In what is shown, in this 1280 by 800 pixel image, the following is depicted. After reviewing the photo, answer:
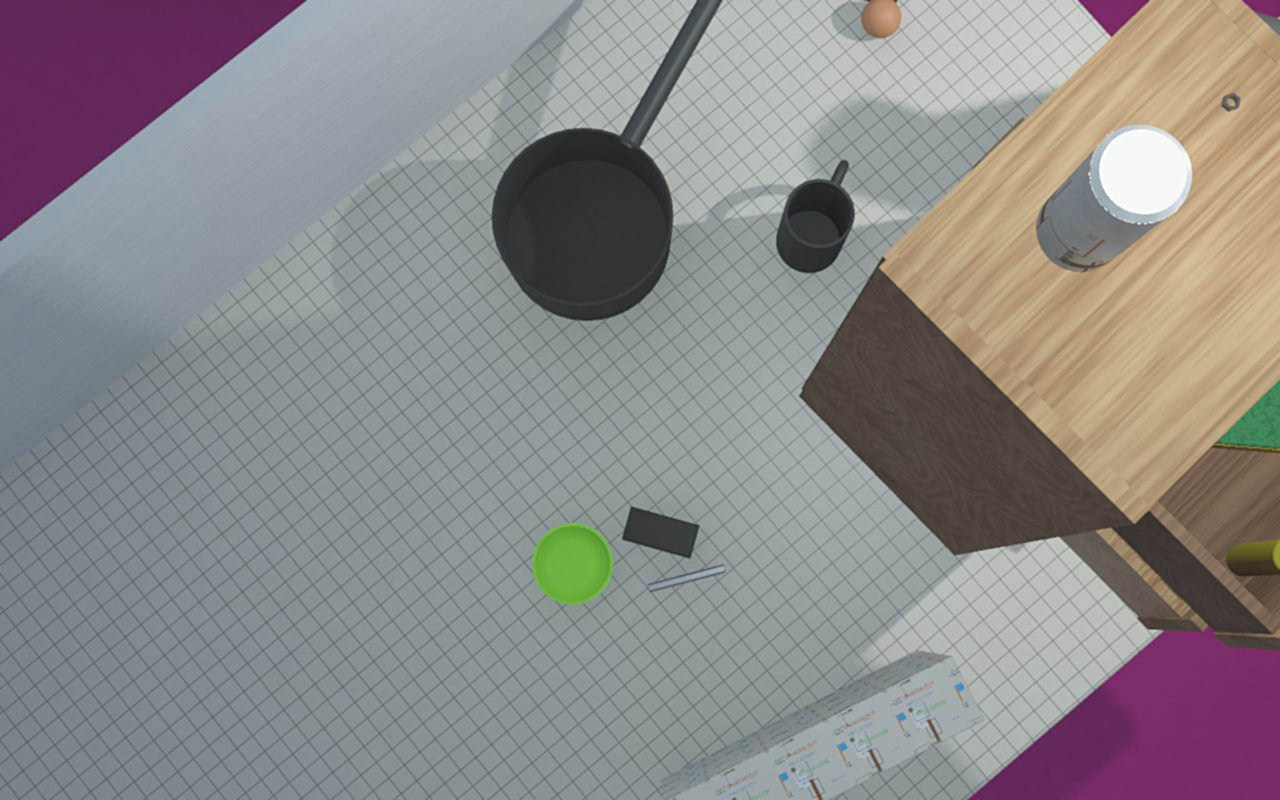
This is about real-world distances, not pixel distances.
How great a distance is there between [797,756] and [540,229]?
577 mm

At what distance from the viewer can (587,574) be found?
5.086ft

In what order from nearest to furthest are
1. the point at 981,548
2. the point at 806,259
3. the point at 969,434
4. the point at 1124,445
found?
the point at 1124,445
the point at 969,434
the point at 981,548
the point at 806,259

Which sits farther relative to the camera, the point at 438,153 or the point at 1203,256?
the point at 438,153

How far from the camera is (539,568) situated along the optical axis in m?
1.54

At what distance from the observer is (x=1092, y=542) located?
117.3 centimetres

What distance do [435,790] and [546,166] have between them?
2.007 feet

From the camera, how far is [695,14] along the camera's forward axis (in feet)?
4.92

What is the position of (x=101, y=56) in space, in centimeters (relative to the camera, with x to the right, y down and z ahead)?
(-87.4, -55.7, 261.7)

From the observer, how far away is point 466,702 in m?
1.54

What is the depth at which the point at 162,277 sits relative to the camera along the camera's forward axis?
1.45 meters

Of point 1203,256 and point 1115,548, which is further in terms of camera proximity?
point 1115,548

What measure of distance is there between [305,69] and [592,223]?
1.254 ft

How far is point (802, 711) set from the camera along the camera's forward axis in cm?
150.1

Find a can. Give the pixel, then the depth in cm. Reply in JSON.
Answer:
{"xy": [1114, 198], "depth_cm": 84.2}

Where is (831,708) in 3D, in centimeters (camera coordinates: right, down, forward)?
(16.7, 26.9, 140.7)

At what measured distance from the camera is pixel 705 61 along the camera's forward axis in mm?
1617

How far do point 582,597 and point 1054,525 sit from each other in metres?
0.55
